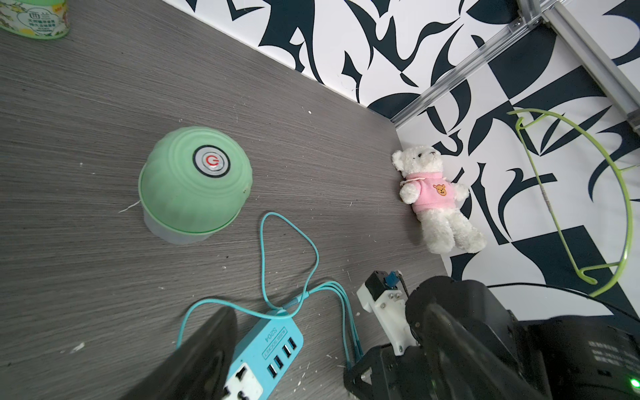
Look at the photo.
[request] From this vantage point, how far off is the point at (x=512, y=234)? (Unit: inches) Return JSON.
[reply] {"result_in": 22.8}
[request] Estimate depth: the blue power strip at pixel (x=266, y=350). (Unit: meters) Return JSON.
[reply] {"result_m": 0.237}
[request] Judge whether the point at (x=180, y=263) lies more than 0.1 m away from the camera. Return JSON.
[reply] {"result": true}
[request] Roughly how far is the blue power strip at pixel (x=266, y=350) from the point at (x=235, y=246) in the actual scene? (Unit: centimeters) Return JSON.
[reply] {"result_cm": 11.7}
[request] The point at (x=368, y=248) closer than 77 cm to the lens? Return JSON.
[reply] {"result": true}
